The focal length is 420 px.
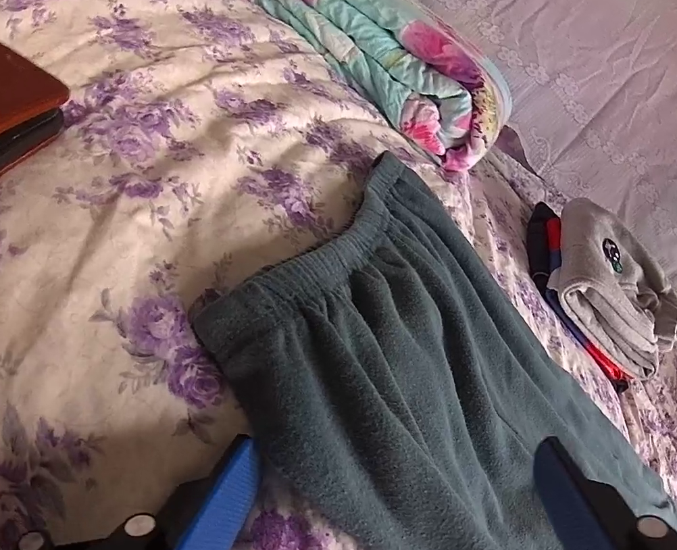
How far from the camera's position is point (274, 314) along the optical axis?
13.1cm

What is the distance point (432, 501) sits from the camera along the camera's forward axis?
109mm

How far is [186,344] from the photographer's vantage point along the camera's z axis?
118 millimetres

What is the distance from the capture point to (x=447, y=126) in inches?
16.15

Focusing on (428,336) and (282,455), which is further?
(428,336)

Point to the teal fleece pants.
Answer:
(400,380)

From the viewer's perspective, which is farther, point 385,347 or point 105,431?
point 385,347

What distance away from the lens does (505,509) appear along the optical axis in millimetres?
149

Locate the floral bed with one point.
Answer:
(84, 271)

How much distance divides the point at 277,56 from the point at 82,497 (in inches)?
13.38

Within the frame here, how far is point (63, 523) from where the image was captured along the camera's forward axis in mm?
63

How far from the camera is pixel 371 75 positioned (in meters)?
0.40

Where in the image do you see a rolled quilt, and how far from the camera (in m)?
(373, 34), 0.396 m

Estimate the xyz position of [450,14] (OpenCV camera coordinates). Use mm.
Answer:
(194, -519, 677)

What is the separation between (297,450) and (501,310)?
8.59 inches

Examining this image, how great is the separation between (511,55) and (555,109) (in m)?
0.14

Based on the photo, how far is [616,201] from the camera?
2.318 feet

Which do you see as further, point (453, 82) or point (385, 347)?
point (453, 82)

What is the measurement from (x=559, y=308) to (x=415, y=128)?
28.4cm

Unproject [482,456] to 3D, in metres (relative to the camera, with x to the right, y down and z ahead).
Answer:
(0.062, 0.079, 0.162)
